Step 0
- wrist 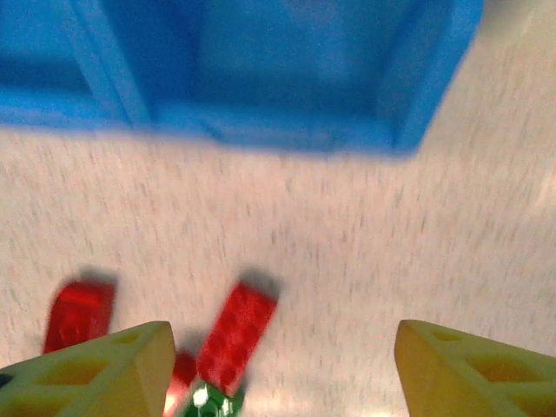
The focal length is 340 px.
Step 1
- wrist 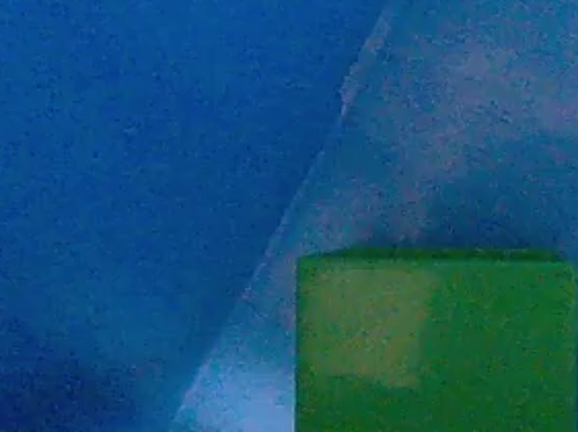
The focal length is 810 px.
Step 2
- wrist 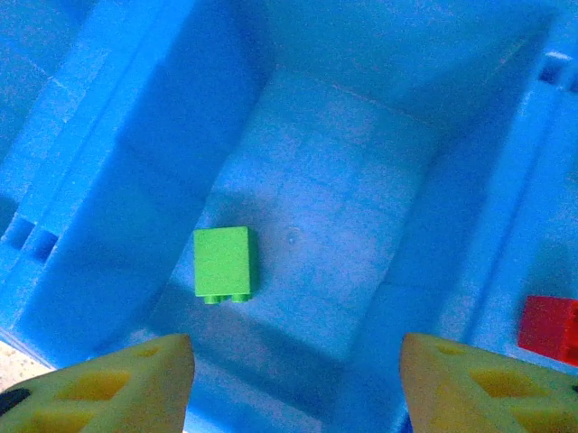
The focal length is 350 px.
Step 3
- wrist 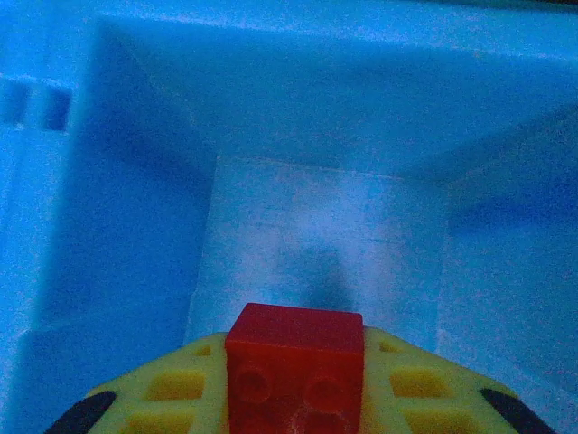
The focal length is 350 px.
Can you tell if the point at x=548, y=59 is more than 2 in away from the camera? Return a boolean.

true

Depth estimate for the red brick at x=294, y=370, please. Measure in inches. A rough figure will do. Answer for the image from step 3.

3 in

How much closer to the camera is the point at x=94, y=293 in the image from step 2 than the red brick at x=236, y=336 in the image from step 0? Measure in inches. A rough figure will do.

2 in

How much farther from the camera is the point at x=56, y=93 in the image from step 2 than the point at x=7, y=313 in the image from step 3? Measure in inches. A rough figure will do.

7 in

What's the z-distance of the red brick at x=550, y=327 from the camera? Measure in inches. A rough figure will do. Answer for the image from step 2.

7 in

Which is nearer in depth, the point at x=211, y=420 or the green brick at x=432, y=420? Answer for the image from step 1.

the green brick at x=432, y=420

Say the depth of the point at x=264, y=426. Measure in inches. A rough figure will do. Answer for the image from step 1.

5 in

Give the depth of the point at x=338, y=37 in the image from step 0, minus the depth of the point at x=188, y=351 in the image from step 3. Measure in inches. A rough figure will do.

6 in

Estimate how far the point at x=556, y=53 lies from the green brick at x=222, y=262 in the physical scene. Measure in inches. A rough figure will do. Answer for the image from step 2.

7 in

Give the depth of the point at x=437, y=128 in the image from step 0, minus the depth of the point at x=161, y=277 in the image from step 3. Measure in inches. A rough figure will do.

3 in

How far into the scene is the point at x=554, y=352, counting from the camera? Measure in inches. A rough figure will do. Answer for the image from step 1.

3 in

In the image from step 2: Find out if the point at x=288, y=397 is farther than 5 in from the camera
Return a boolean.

true

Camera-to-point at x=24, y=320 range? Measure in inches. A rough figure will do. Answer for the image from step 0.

10 in

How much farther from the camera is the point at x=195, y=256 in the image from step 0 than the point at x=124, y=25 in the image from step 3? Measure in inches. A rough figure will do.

6 in

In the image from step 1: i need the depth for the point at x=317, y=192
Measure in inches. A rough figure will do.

5 in

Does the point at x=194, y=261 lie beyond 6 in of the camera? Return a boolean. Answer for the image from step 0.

true

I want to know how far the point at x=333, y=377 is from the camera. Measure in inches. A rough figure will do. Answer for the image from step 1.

4 in

